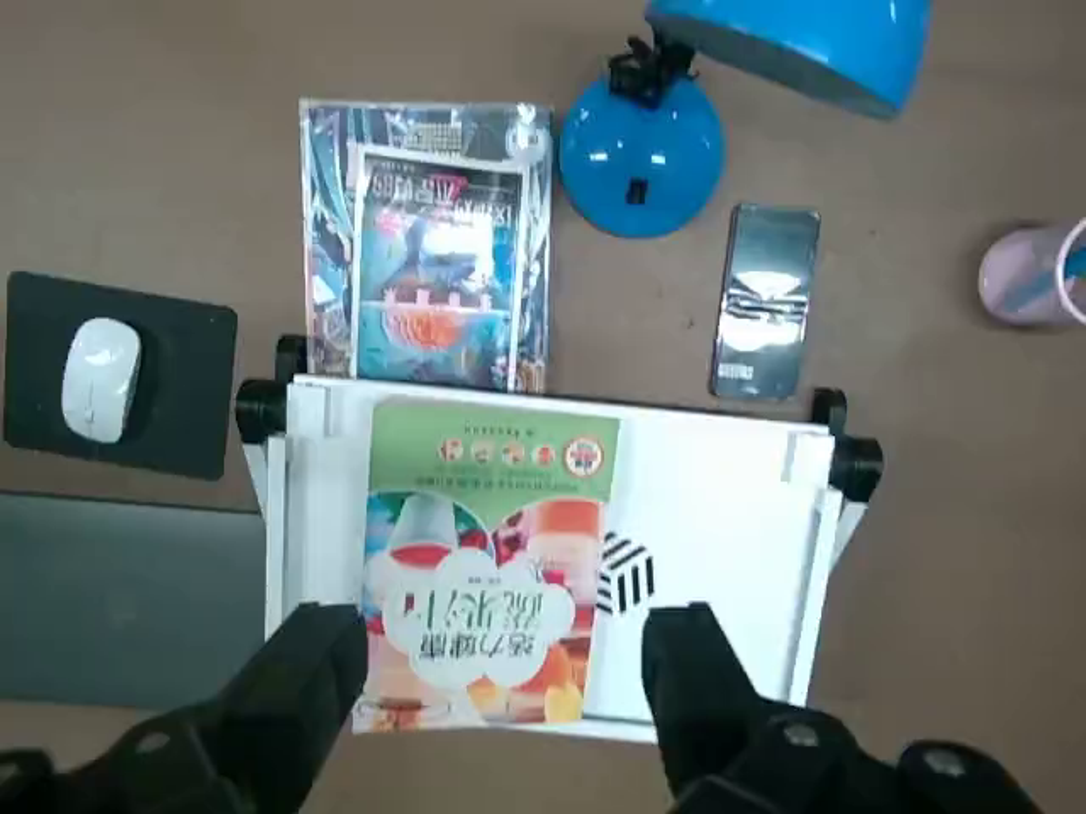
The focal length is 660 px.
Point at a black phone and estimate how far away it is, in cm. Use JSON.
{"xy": [774, 241], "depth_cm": 56.3}
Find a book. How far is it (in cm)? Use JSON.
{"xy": [487, 499], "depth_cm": 45.9}
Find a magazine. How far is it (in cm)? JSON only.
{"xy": [438, 219], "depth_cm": 54.5}
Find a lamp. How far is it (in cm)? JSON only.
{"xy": [642, 139], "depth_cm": 54.9}
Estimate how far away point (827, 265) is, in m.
0.569
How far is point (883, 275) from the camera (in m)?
0.569
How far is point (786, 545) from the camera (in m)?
0.491
